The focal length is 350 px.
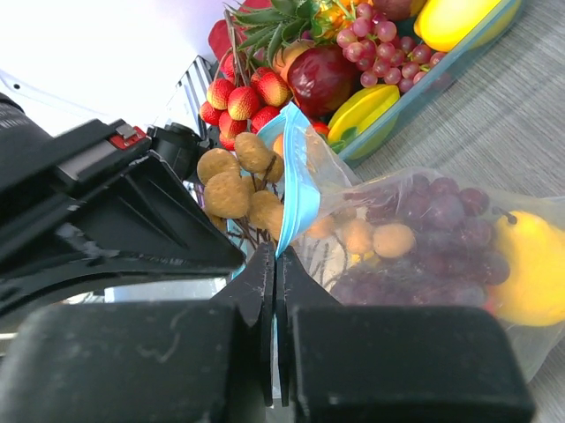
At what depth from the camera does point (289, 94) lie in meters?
0.414

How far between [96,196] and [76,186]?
0.039 ft

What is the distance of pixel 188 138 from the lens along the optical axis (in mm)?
499

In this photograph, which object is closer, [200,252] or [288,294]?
[288,294]

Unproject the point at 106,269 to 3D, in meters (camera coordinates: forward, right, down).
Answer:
(0.154, -0.080, 0.026)

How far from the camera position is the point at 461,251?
25.7cm

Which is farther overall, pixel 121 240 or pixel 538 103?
pixel 538 103

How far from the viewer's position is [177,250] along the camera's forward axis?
0.177 meters

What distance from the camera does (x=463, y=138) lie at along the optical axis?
1.121 ft

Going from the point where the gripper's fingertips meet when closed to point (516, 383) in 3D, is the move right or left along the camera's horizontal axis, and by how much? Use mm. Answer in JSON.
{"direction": "right", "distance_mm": 24}

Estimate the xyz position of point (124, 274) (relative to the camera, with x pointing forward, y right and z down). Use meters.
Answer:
(0.166, -0.077, 0.031)

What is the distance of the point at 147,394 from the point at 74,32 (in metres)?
0.764

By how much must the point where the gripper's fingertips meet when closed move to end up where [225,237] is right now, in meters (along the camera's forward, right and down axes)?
(0.051, -0.031, -0.003)

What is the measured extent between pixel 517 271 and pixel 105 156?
278 mm

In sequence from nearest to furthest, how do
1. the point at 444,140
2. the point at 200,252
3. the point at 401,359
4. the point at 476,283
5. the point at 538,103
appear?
1. the point at 401,359
2. the point at 200,252
3. the point at 476,283
4. the point at 538,103
5. the point at 444,140

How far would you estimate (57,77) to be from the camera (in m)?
0.664

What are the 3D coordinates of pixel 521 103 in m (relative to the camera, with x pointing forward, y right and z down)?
(0.313, 0.218, -0.099)

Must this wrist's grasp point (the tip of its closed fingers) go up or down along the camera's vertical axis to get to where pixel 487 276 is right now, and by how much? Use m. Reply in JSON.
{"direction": "down", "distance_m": 0.030}

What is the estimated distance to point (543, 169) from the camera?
0.959ft

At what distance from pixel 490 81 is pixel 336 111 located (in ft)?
0.513

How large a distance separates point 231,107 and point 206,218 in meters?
0.240

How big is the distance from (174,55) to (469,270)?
2.276 feet

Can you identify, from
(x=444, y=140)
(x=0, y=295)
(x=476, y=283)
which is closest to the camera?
(x=0, y=295)

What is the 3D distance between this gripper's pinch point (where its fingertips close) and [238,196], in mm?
54

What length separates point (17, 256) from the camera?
0.128 meters

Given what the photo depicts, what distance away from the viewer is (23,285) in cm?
12.9

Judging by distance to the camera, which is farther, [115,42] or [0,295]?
[115,42]
